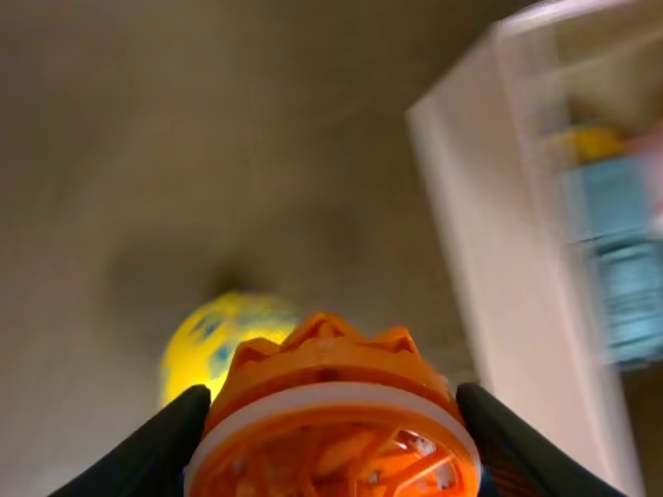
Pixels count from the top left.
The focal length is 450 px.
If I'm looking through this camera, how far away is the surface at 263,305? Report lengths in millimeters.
about 184 millimeters

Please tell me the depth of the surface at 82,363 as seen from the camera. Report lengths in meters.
about 0.222 meters

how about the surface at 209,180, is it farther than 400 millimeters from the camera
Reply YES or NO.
NO

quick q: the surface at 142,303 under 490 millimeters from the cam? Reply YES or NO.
YES

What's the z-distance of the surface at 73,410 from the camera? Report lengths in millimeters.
about 223 millimeters

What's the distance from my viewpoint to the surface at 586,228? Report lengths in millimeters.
about 164 millimeters

